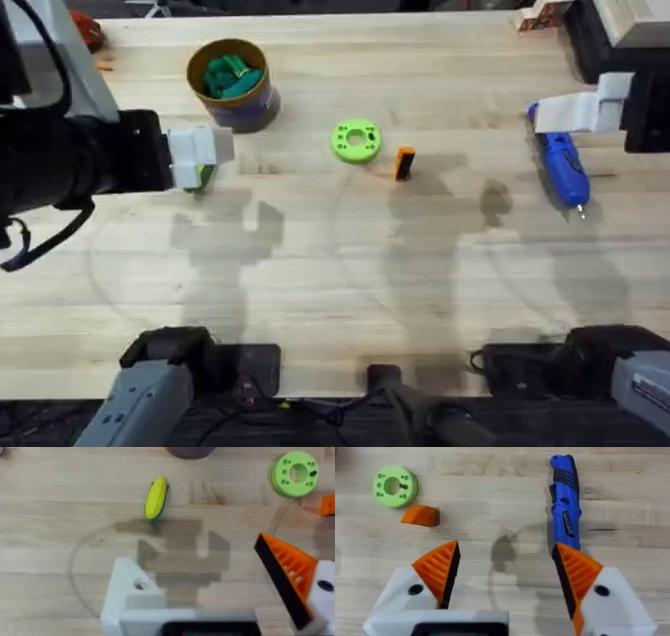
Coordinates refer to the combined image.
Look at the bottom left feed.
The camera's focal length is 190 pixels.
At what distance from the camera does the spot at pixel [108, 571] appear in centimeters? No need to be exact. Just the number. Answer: 38
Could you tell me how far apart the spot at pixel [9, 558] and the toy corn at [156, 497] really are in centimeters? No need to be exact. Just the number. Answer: 31
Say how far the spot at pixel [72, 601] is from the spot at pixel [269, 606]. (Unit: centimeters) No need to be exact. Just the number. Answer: 39
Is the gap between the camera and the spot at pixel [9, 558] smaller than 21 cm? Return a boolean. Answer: False
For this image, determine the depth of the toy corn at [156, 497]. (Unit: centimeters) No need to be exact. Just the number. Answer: 35
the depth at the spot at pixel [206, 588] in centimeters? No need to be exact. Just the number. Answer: 39
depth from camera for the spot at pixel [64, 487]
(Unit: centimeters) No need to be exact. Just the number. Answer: 39
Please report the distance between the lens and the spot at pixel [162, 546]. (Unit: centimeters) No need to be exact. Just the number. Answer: 39
